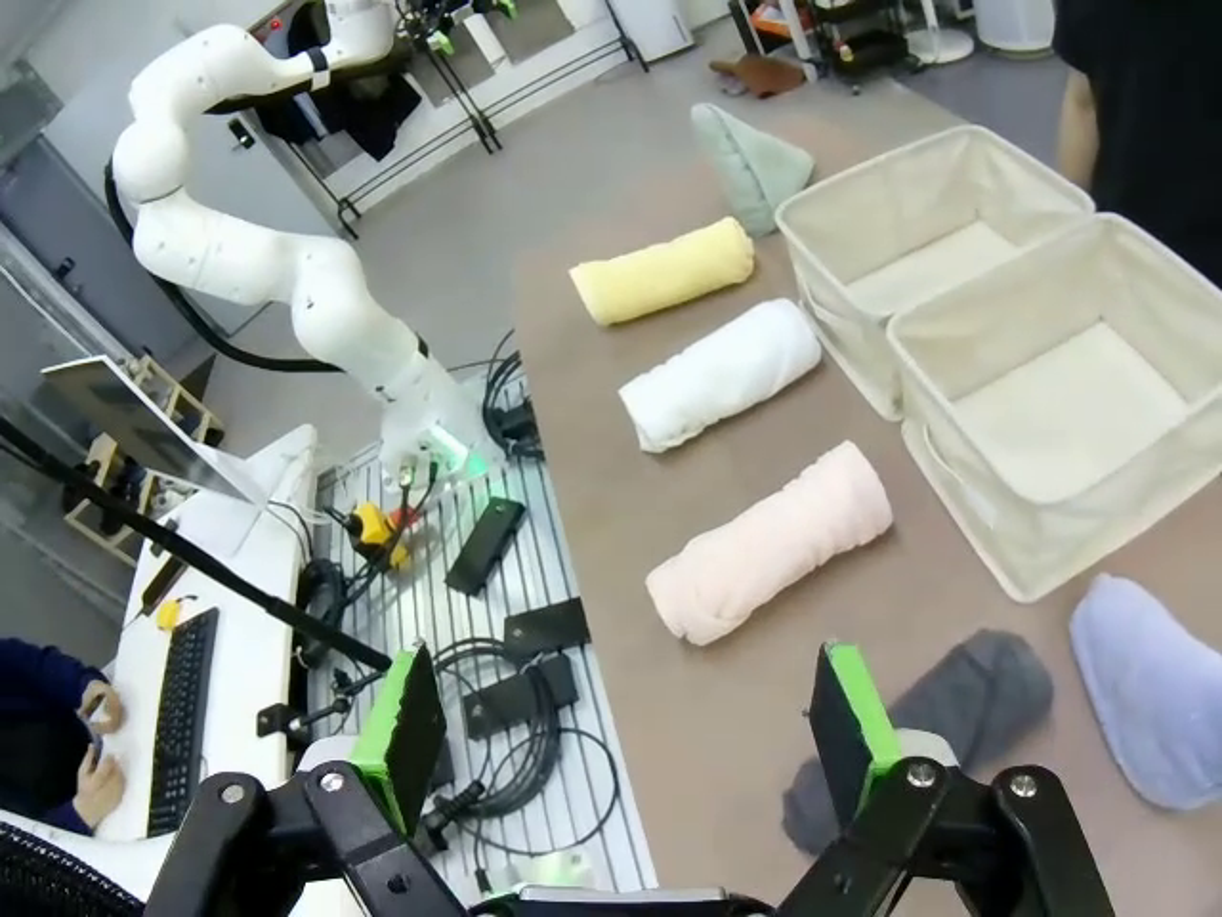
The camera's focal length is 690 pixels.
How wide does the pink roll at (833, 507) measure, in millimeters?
approx. 70 mm
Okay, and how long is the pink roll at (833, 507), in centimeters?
approx. 21.2 cm
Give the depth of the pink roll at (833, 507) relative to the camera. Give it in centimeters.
approx. 54.0 cm
